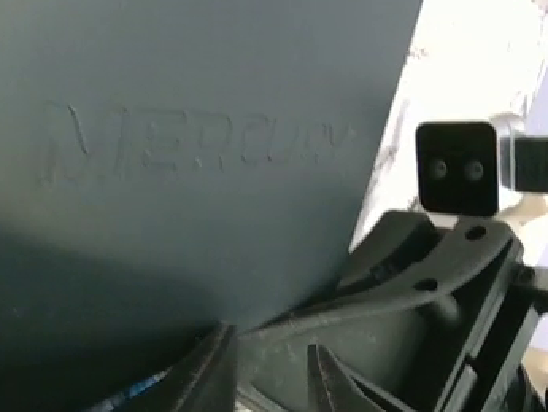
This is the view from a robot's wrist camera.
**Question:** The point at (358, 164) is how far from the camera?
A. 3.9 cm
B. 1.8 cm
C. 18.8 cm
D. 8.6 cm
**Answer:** C

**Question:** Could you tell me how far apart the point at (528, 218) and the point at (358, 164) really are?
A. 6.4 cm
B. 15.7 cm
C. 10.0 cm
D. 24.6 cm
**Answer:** C

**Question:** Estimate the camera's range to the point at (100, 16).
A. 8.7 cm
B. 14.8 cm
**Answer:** A

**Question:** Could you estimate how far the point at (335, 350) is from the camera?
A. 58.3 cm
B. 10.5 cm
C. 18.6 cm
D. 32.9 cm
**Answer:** C

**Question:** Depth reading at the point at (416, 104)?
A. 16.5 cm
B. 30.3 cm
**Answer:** B

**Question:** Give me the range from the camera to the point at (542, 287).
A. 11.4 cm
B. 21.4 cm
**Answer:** B

